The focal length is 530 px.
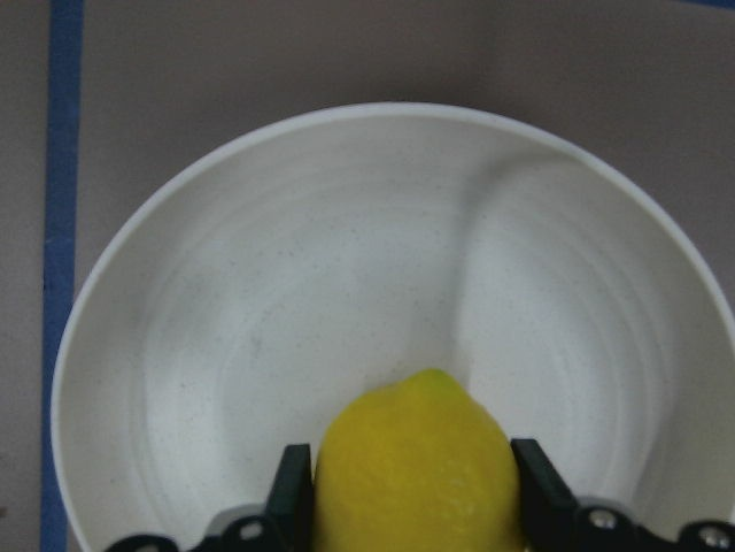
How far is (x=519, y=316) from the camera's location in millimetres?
164

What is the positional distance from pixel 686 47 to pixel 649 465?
126 mm

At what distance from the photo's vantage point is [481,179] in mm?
148

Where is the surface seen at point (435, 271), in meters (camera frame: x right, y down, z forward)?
(0.020, -0.002, 0.162)

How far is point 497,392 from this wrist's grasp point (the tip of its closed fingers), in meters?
0.037

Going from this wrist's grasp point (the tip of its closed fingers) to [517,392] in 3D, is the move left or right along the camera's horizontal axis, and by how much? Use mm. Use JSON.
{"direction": "right", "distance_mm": 35}

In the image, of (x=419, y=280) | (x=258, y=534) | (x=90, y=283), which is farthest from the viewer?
(x=419, y=280)

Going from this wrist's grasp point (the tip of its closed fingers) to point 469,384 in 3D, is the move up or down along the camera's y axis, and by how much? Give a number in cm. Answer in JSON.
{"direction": "up", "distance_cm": 2.4}

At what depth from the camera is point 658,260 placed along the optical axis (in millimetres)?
145

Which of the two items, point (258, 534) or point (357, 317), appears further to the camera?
point (357, 317)

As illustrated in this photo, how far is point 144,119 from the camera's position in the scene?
0.161 meters

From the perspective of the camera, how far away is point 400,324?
0.167 m

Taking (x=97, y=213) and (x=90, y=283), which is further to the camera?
(x=97, y=213)

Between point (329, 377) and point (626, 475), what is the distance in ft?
0.332

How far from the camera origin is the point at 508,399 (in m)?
0.171

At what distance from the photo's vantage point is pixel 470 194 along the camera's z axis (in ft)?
0.498

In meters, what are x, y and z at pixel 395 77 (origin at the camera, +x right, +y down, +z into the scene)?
(0.008, -0.058, 0.155)

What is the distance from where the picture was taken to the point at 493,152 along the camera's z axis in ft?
0.461

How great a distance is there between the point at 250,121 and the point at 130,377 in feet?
0.286

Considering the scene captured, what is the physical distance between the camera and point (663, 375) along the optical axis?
160mm

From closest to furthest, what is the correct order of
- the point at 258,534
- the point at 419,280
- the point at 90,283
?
the point at 258,534, the point at 90,283, the point at 419,280

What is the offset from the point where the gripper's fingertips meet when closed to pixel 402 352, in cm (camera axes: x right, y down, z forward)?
(-0.2, -3.4, 0.8)

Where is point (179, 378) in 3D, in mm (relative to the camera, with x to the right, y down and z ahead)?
(-61, 32, 171)

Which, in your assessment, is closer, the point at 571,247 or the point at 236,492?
the point at 571,247

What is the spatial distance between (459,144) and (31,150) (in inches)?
5.14

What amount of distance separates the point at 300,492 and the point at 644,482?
4.44 inches

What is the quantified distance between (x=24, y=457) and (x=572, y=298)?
194 mm
